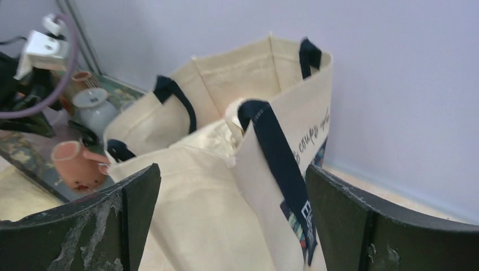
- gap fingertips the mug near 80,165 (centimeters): 38.1
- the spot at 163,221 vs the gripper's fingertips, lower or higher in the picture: lower
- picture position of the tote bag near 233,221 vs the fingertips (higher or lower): lower
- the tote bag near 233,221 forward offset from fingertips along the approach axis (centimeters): 1.5
